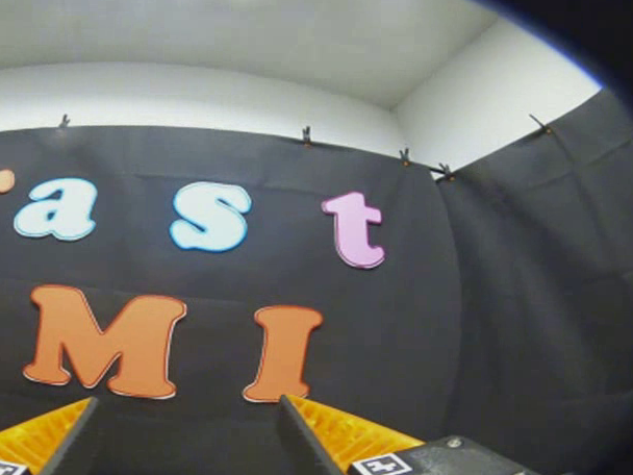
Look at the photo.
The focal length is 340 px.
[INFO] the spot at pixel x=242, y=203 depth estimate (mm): 877
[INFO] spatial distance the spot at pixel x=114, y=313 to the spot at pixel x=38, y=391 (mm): 300
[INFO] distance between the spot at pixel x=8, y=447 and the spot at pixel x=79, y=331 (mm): 699
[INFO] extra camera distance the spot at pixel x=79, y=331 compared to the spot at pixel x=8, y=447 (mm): 534
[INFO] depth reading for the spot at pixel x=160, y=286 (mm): 707
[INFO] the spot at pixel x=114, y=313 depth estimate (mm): 640
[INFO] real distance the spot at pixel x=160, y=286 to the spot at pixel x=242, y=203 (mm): 328
